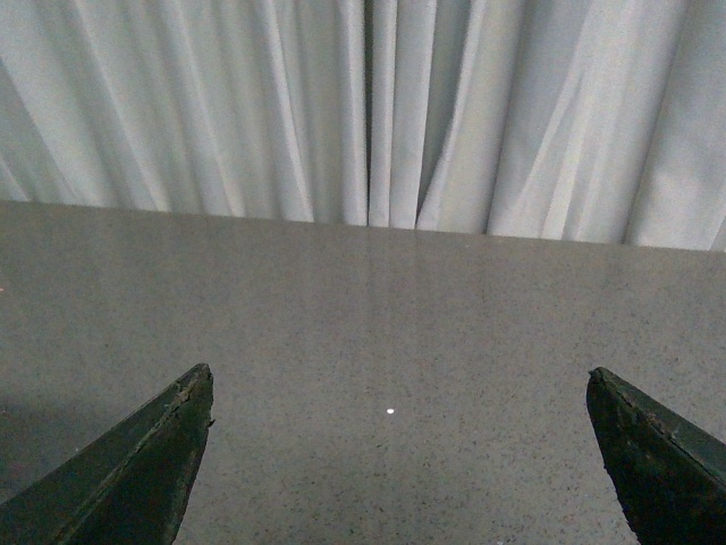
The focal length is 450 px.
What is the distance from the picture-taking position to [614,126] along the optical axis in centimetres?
54.5

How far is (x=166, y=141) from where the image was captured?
0.719 metres

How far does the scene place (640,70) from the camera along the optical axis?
0.511 m

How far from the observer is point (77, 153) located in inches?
29.87

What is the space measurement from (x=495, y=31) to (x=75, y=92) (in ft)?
2.096

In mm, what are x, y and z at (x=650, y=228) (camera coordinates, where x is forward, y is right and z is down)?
(588, 377, -64)

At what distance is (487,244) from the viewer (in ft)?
2.087

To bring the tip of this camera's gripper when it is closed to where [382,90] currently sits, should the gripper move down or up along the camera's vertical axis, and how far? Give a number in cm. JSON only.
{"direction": "up", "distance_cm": 25.4}

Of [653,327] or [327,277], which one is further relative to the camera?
[327,277]

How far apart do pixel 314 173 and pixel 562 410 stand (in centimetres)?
47.0

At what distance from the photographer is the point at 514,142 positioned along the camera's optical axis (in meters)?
0.563

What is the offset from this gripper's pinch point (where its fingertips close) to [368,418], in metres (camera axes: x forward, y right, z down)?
(0.281, -0.004, 0.096)

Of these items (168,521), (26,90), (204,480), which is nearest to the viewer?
(168,521)

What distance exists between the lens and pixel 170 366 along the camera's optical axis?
0.442 m

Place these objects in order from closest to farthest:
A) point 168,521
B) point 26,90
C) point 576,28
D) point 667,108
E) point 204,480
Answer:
point 168,521 → point 204,480 → point 576,28 → point 667,108 → point 26,90

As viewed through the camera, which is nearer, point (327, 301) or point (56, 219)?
point (327, 301)

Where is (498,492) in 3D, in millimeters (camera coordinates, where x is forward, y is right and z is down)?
(322, 97, 154)

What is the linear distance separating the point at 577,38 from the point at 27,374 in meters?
0.649

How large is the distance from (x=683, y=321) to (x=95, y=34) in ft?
2.706

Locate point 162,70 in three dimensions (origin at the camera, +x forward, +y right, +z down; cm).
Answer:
(65.3, -29.3, -30.2)

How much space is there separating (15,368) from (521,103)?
0.617 m

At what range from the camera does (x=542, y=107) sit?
1.700 ft

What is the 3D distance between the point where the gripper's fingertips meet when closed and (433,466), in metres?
0.273

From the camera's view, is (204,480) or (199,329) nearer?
(204,480)

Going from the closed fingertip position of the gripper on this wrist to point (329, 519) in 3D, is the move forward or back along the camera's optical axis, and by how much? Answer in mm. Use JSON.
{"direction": "forward", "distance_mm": 208}

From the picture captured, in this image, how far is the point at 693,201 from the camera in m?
0.549

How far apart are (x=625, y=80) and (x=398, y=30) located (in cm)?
26.7
